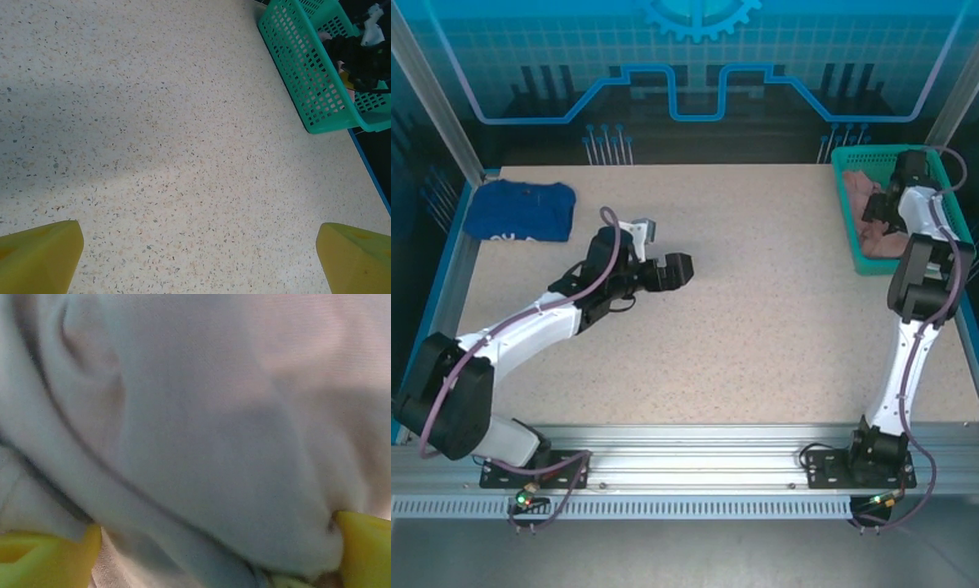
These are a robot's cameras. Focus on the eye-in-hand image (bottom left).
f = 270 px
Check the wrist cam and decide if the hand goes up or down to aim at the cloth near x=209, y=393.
Up
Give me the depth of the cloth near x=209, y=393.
About 0.073m
